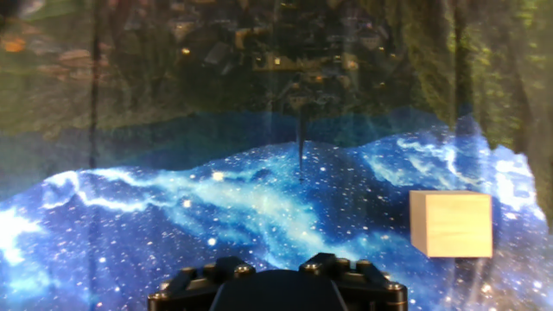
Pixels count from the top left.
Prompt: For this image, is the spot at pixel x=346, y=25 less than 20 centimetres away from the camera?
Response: no

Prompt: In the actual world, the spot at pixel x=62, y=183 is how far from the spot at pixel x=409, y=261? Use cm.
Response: As the crow flies, the spot at pixel x=62, y=183 to the spot at pixel x=409, y=261 is 39.3 centimetres.

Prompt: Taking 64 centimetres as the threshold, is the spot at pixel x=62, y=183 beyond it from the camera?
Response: no

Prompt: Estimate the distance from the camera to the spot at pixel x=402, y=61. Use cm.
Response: The spot at pixel x=402, y=61 sits 41.6 centimetres from the camera.

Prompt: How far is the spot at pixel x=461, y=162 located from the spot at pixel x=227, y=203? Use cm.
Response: The direct distance between the spot at pixel x=461, y=162 and the spot at pixel x=227, y=203 works out to 25.3 centimetres.

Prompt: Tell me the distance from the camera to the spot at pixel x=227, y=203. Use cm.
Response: The spot at pixel x=227, y=203 is at a depth of 42.9 centimetres.

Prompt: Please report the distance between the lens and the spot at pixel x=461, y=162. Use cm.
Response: From where the picture was taken, the spot at pixel x=461, y=162 is about 41.1 centimetres away.

